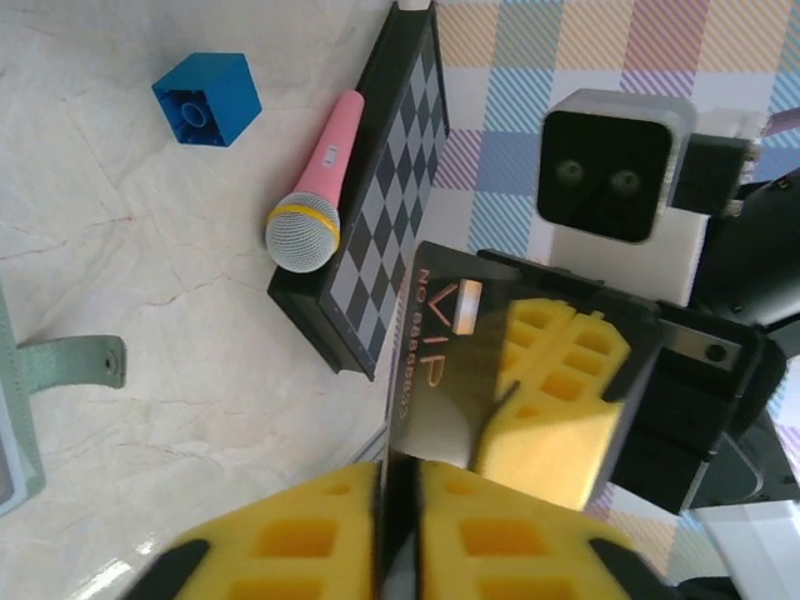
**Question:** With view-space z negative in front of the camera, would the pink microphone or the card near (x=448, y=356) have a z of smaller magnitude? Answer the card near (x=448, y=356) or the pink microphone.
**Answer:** the card

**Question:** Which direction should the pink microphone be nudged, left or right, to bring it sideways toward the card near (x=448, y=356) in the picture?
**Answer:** right

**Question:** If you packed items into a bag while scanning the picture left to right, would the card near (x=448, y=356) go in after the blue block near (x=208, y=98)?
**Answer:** yes

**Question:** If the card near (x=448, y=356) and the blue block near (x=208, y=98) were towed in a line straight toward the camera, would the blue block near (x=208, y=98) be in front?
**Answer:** no

